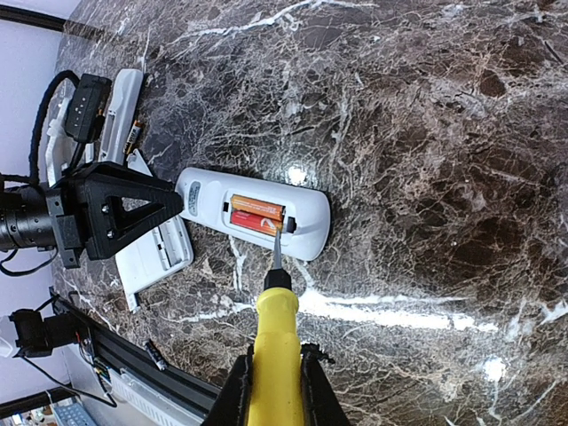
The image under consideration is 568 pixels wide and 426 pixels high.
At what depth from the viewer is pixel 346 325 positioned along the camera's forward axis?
0.190 meters

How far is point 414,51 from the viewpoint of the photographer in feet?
0.512

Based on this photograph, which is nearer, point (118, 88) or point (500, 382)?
point (500, 382)

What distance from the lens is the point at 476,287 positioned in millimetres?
144

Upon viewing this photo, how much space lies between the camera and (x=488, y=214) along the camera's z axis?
14.0 centimetres

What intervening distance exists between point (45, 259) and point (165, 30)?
2.108ft

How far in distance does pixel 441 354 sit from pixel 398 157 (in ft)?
0.407

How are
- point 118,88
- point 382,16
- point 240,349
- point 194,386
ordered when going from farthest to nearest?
point 118,88 → point 194,386 → point 240,349 → point 382,16

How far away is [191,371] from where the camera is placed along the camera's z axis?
28.6 cm

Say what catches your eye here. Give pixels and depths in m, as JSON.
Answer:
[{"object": "yellow-handled screwdriver", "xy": [276, 337], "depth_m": 0.102}]

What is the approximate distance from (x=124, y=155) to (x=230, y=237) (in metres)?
0.193

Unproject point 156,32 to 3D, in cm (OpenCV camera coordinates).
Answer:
(-14.3, -21.8, 30.2)

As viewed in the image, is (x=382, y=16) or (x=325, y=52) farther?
(x=325, y=52)

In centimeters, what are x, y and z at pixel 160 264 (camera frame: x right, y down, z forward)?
(-10.9, 4.8, 27.2)

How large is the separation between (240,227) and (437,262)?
5.18 inches

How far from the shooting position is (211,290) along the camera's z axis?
0.259 metres

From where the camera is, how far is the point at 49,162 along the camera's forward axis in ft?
0.600

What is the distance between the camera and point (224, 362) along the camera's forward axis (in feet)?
0.842
